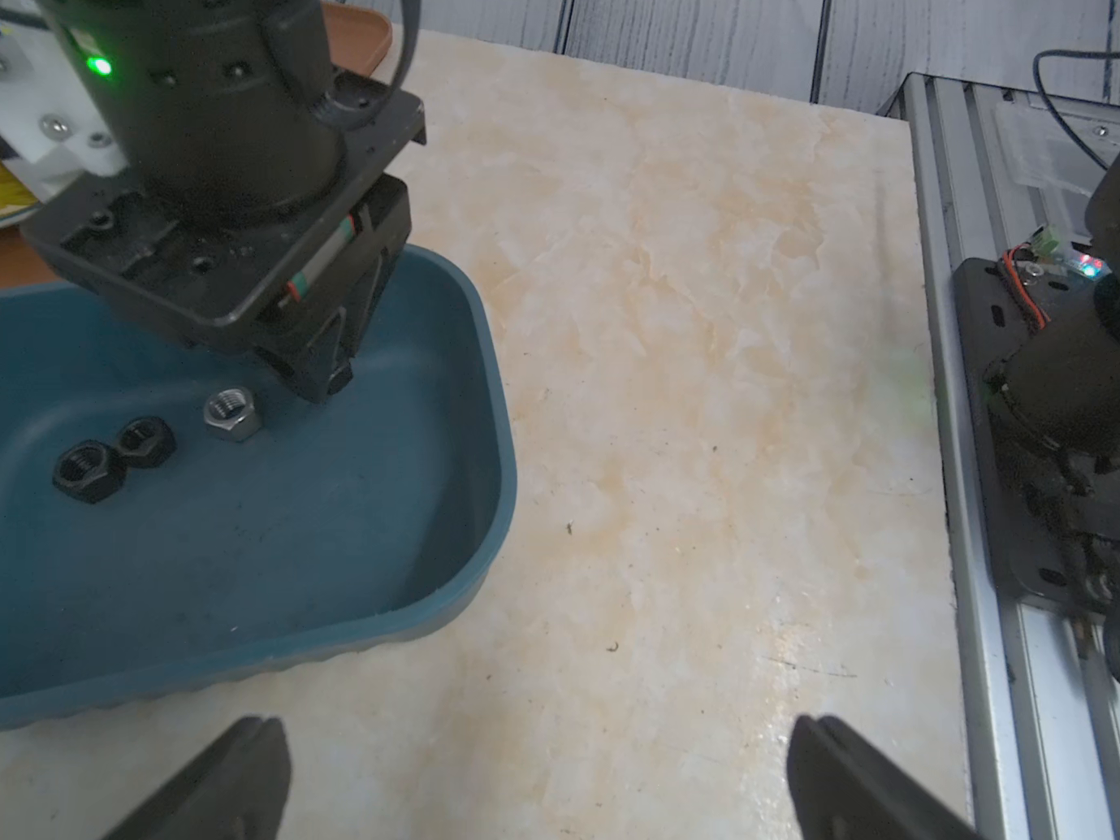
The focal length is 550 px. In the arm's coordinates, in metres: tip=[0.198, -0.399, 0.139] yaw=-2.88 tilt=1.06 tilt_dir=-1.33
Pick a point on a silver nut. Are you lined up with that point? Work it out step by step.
Silver nut: at (231, 413)
Spot straight below the gripper: (512, 771)
Offset right in the picture ~ -0.134 m
Offset up in the picture ~ 0.135 m
Picture right, in the arm's axes = (cos(yaw), sin(yaw)) = (cos(-2.88), sin(-2.88)) = (-0.966, -0.259)
Picture up, in the arm's axes = (-sin(yaw), cos(yaw)) = (0.259, -0.966)
Move = offset right * picture right + offset up * picture up = -0.134 * (-0.966, -0.259) + 0.135 * (0.259, -0.966) = (0.164, -0.096) m
Target = tip + move = (0.198, -0.399) + (0.164, -0.096) = (0.362, -0.495) m
Length of the move = sqrt(0.164**2 + (-0.096)**2) = 0.190 m
Lined up (within 0.02 m)? 0.190 >= 0.02, so no
